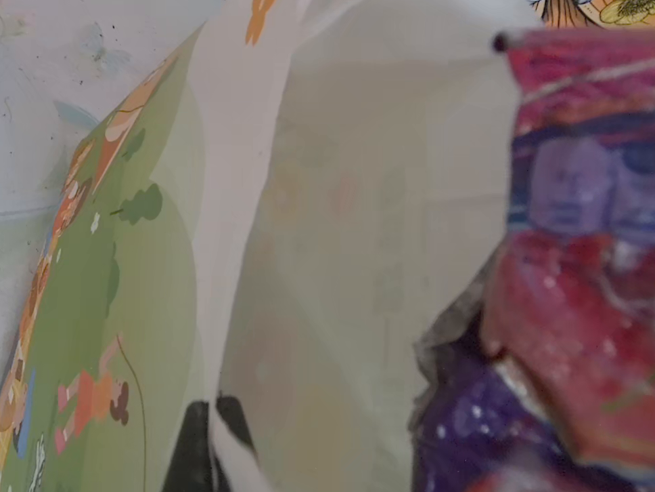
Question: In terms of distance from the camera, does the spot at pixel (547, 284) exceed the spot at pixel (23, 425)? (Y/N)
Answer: N

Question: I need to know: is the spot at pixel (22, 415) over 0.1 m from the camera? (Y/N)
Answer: Y

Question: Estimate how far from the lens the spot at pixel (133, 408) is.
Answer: about 0.121 m

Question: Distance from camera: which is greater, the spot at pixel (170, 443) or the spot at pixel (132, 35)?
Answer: the spot at pixel (132, 35)

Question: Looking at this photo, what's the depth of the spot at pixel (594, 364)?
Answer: about 0.075 m

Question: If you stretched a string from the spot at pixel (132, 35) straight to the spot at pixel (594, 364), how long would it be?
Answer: about 0.390 m

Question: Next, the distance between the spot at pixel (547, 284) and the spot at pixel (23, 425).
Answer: about 0.224 m

